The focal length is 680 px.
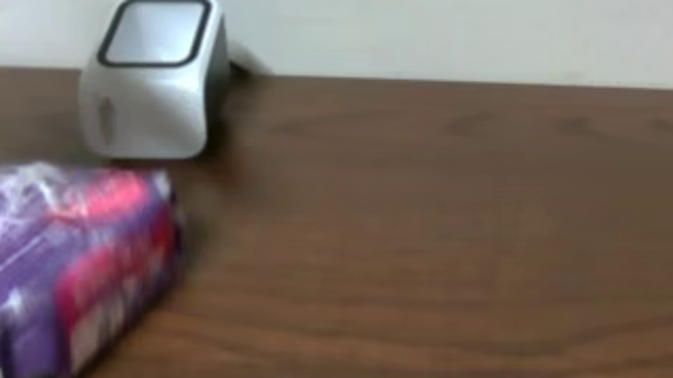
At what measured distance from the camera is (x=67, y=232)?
327mm

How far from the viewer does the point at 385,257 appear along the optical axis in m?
0.392

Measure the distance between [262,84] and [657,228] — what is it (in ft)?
1.174

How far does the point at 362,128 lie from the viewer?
1.747 ft

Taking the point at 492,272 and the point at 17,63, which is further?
the point at 17,63

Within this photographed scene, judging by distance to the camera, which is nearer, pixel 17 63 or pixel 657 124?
pixel 657 124

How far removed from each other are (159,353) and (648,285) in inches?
10.14

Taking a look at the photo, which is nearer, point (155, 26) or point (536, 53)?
point (155, 26)

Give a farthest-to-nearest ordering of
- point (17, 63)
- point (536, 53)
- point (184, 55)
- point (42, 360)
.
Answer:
point (17, 63), point (536, 53), point (184, 55), point (42, 360)

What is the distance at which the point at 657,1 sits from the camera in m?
0.532

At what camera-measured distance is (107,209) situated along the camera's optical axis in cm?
34.3

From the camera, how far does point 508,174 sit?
1.518 feet

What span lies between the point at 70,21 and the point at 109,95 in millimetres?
202

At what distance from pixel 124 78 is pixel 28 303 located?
0.735 feet

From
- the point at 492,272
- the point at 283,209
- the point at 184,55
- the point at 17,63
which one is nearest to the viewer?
the point at 492,272

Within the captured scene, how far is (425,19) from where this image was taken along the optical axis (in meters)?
0.577

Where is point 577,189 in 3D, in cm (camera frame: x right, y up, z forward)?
(16.3, 0.0, 44.2)

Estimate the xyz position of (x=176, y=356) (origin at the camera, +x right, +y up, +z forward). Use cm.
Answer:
(-7.6, -8.0, 33.6)

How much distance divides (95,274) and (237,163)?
0.188 meters

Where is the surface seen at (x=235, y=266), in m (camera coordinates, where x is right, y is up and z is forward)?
(-0.056, -0.044, 0.393)

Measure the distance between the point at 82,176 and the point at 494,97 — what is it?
344 mm

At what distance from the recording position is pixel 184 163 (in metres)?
0.496

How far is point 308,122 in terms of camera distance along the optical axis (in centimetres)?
54.4
